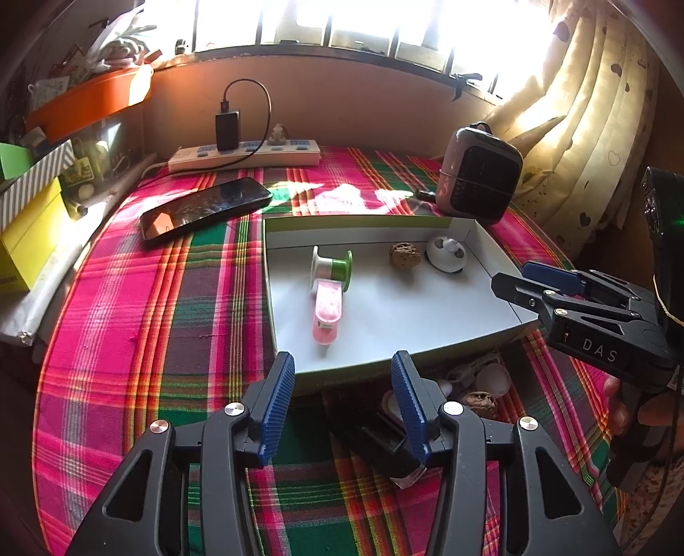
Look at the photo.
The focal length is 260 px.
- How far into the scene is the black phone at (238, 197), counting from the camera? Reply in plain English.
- In this image, the depth of the black phone at (238, 197) is roughly 27.9 centimetres.
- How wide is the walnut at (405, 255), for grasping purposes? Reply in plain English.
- The width across the walnut at (405, 255) works out to 2.9 centimetres.
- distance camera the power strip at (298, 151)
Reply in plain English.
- The distance from the camera to the power strip at (298, 151) is 37.1 centimetres.
